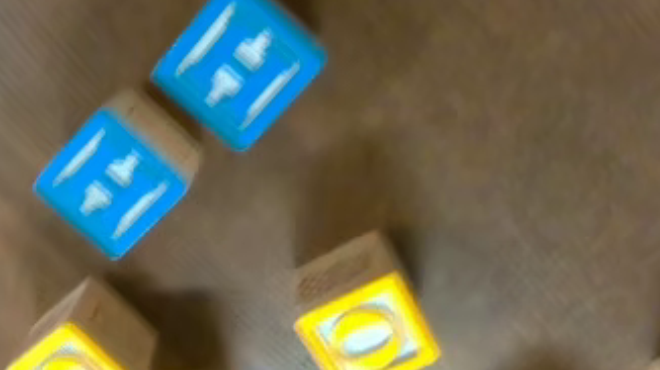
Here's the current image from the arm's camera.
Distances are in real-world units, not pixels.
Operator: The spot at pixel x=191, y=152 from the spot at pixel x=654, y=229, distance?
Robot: 14.0 centimetres
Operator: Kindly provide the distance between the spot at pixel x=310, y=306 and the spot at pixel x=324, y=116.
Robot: 5.5 centimetres
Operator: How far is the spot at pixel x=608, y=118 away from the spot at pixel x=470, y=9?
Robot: 5.1 centimetres
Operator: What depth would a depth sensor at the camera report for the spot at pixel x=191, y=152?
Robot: 18.5 centimetres
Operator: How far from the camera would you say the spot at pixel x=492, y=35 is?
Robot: 18.9 centimetres
